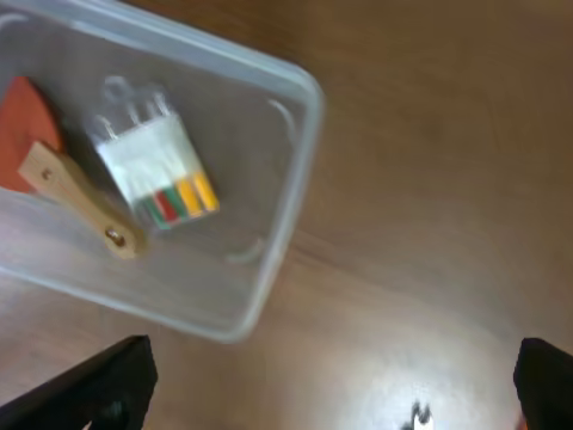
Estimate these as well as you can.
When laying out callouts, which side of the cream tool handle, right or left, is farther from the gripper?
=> left
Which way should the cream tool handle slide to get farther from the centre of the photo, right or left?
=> left
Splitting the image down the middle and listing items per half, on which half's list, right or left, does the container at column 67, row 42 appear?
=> left
